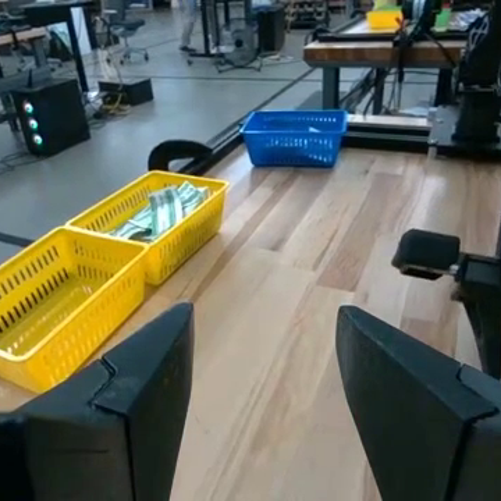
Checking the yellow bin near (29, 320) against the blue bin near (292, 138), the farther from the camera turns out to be the blue bin.
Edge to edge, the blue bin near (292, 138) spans 14.2 centimeters.
